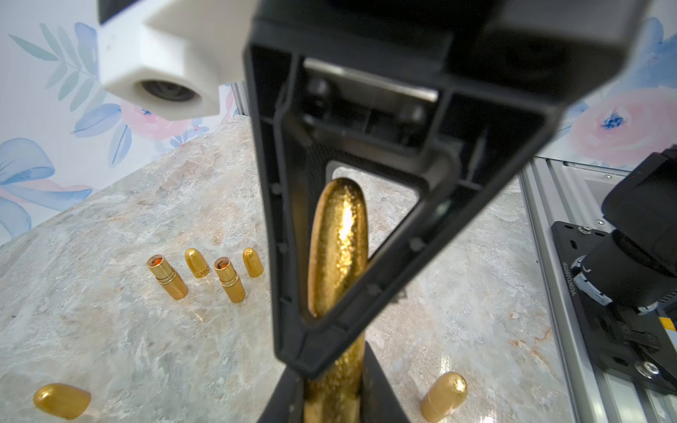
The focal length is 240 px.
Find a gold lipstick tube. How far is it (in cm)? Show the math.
Location: (168, 276)
Opposite edges: (150, 258), (184, 296)
Size in pixels = sqrt((184 - 150)**2 + (296 - 258)**2) = 51 px
Real size ~ 5.9 cm
Distance = focal length * real size / size in pixels = 240 * 5.9 / 51 = 27.8 cm
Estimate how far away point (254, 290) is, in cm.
29.4
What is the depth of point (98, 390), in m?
0.222
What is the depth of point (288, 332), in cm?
6.7
